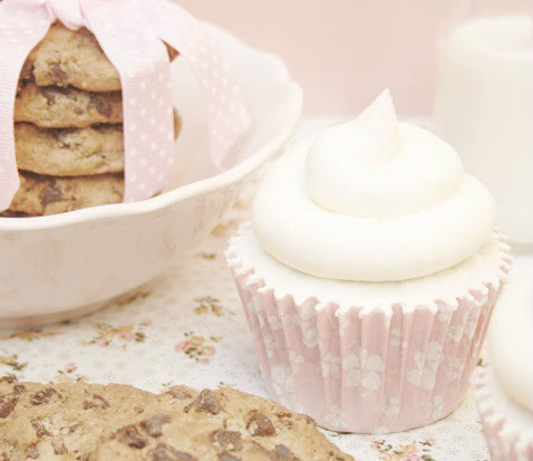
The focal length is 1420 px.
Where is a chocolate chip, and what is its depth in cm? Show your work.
Position in the image: (170, 453)
Edge pixels: (154, 451), (195, 458)
Size in the image = √((195 - 154)² + (458 - 451)²) = 42 px
Physical size ≈ 1.1 cm
Distance = focal length × physical size / size in the image = 1420 × 1.1 / 42 = 37.2 cm
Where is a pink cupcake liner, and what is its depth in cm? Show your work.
Position in the image: (365, 353)
Edge pixels: (255, 346), (476, 359)
Size in the image = √((476 - 255)² + (359 - 346)²) = 221 px
Physical size ≈ 6.2 cm
Distance = focal length × physical size / size in the image = 1420 × 6.2 / 221 = 39.8 cm
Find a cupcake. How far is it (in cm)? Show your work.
Position in the image: (370, 276)
Edge pixels: (364, 430), (380, 95)
Size in the image = √((380 - 364)² + (430 - 95)²) = 335 px
Physical size ≈ 9.3 cm
Distance = focal length × physical size / size in the image = 1420 × 9.3 / 335 = 39.4 cm
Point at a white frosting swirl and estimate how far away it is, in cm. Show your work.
Position in the image: (372, 203)
Edge pixels: (254, 203), (491, 201)
Size in the image = √((491 - 254)² + (203 - 201)²) = 237 px
Physical size ≈ 6.5 cm
Distance = focal length × physical size / size in the image = 1420 × 6.5 / 237 = 38.9 cm
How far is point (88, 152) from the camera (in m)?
0.43
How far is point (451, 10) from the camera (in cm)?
53.6
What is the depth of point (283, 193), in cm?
40.3
